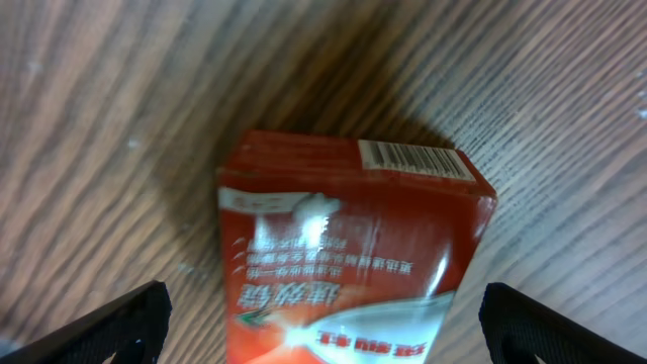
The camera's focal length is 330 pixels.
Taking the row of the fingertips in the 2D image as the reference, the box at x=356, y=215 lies above it.
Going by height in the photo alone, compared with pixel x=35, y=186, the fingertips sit lower.
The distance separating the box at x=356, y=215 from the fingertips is 3 centimeters.
